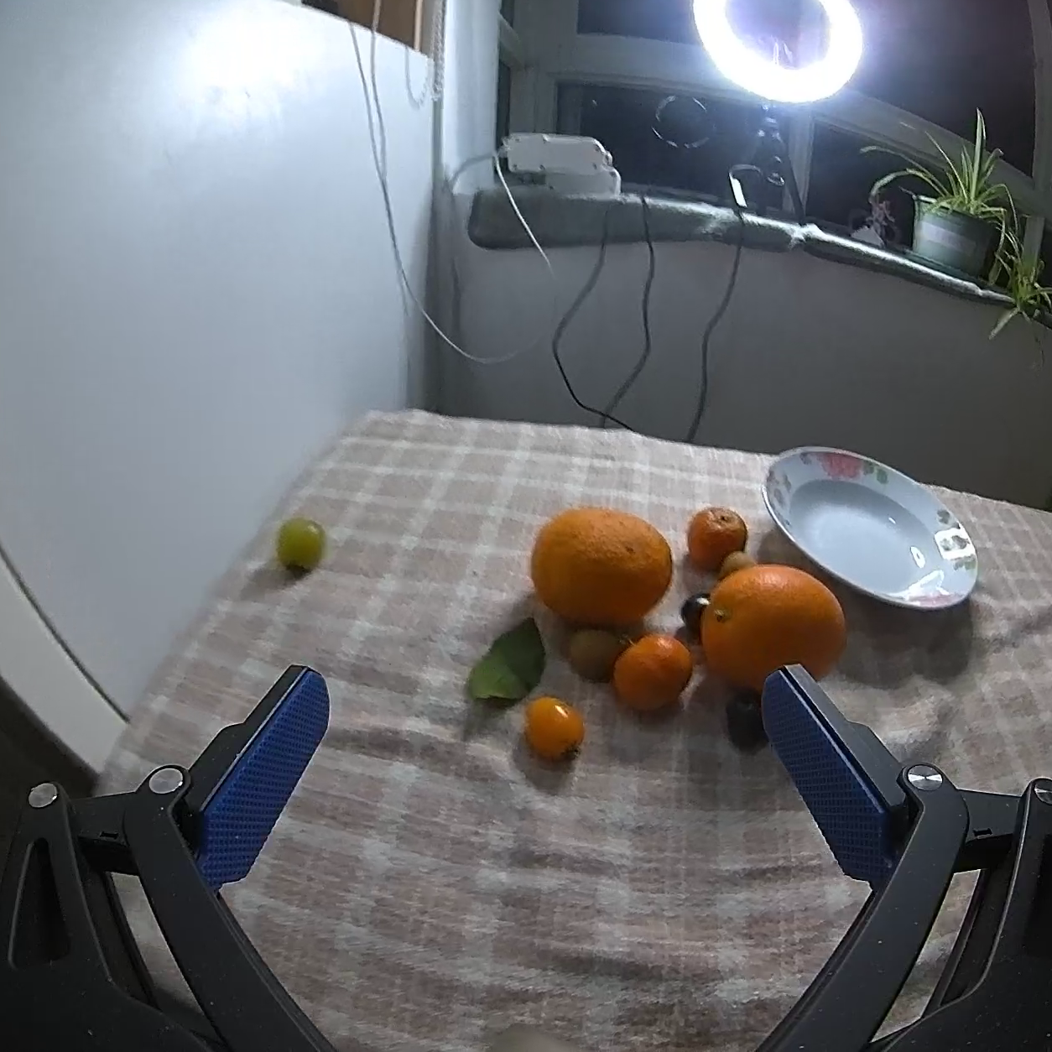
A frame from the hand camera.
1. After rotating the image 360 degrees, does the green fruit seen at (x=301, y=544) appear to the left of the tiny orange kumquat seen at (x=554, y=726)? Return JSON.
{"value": "yes"}
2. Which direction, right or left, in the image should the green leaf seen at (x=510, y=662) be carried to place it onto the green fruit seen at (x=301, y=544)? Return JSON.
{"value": "left"}
